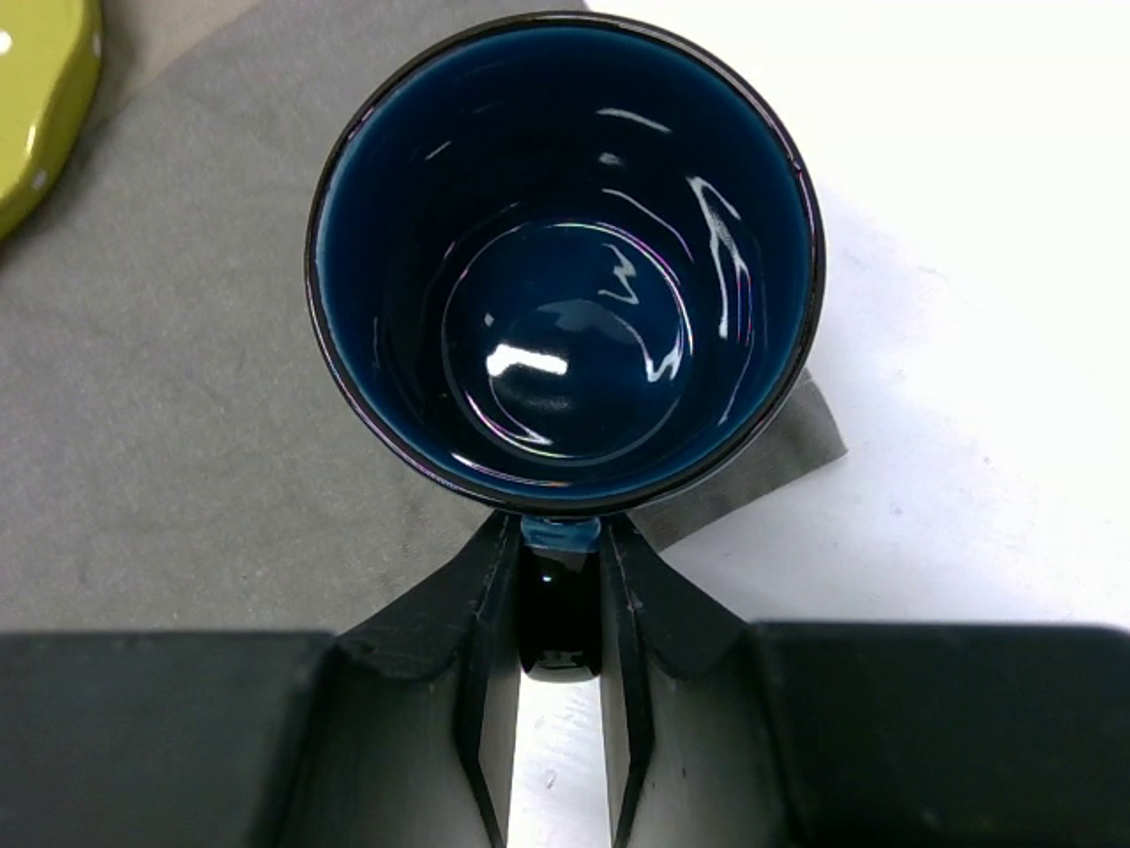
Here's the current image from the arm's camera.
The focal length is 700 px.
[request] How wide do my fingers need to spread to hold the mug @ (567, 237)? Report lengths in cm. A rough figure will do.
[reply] 9 cm
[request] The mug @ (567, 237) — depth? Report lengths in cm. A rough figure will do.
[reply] 16 cm
